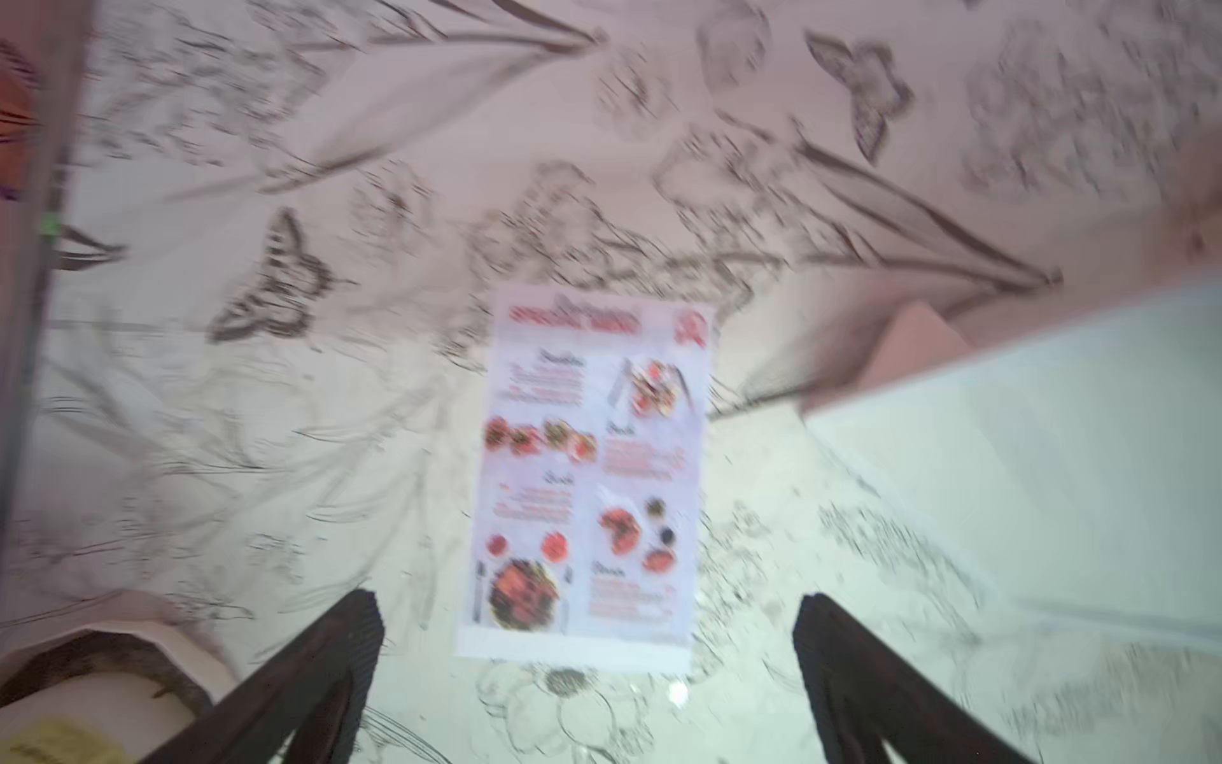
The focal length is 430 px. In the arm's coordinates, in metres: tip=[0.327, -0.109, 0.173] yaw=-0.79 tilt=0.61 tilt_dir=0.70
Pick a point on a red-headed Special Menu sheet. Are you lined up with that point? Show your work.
Red-headed Special Menu sheet: pixel (590, 475)
Going straight down, the gripper lands at: (578, 504)
Offset right in the picture ≈ 0.006 m
Offset up in the picture ≈ 0.016 m
Picture right, in the arm's axes = (cos(yaw), sin(yaw)) = (cos(-0.79), sin(-0.79)) = (0.704, -0.710)
Picture up, in the arm's axes = (-sin(yaw), cos(yaw)) = (0.710, 0.704)
Move = offset right * picture right + offset up * picture up = 0.006 * (0.704, -0.710) + 0.016 * (0.710, 0.704) = (0.016, 0.007) m
New position = tip + move = (0.327, -0.109) + (0.016, 0.007) = (0.343, -0.102) m
Distance to move = sqrt(0.016^2 + 0.007^2) = 0.017 m
Lined up (within 0.02 m)? 0.017 < 0.02, so yes
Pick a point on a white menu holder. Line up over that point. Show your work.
White menu holder: pixel (1058, 475)
Going straight down, the gripper lands at: (578, 504)
Offset right in the picture ≈ 0.203 m
Offset up in the picture ≈ 0.021 m
Picture right, in the arm's axes = (cos(yaw), sin(yaw)) = (cos(-0.79), sin(-0.79)) = (0.704, -0.710)
Picture up, in the arm's axes = (-sin(yaw), cos(yaw)) = (0.710, 0.704)
Move = offset right * picture right + offset up * picture up = 0.203 * (0.704, -0.710) + 0.021 * (0.710, 0.704) = (0.158, -0.129) m
New position = tip + move = (0.327, -0.109) + (0.158, -0.129) = (0.485, -0.238) m
Distance to move = sqrt(0.158^2 + (-0.129)^2) = 0.204 m
Lined up already (within 0.02 m)? 0.204 >= 0.02, so no
